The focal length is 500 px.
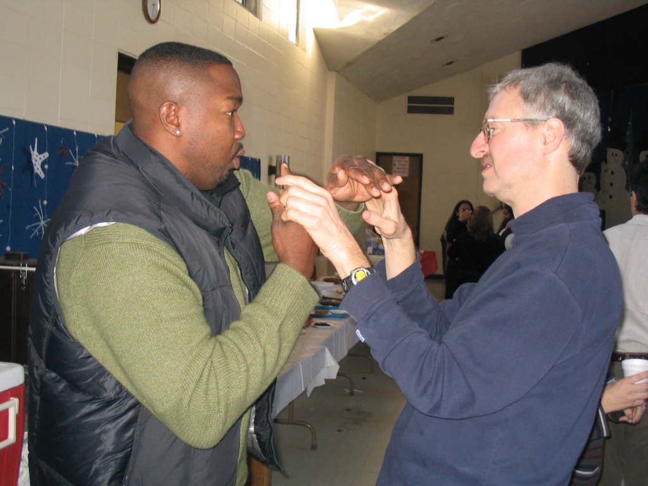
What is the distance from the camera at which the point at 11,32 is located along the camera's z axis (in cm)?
260

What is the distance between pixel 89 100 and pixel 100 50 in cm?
34

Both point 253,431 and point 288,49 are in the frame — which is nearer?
point 253,431

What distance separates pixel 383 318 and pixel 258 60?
195 inches

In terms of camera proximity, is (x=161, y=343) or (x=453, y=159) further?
(x=453, y=159)

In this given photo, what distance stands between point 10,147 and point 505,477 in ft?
9.28

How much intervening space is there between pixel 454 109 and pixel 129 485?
1083 cm

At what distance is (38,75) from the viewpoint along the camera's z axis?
280cm

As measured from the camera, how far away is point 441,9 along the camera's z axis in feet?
22.6

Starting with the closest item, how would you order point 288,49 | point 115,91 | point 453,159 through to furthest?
point 115,91 → point 288,49 → point 453,159

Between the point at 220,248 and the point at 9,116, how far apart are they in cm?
220

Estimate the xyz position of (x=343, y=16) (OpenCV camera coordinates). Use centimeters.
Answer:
(26, -299, 658)

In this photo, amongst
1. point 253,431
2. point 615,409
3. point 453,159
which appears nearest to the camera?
point 253,431

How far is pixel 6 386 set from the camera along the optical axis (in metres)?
0.91

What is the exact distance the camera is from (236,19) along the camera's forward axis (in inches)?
191

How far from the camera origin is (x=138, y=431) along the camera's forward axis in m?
0.95

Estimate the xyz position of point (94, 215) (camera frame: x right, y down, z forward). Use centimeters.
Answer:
(-41, -5, 89)

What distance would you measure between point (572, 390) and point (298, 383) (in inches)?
67.8

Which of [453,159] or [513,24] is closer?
[513,24]

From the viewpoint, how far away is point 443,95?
1078 cm

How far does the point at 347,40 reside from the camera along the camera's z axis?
705cm

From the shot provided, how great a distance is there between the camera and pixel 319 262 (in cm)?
705

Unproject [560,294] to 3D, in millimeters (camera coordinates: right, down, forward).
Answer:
(417, 91, 880)
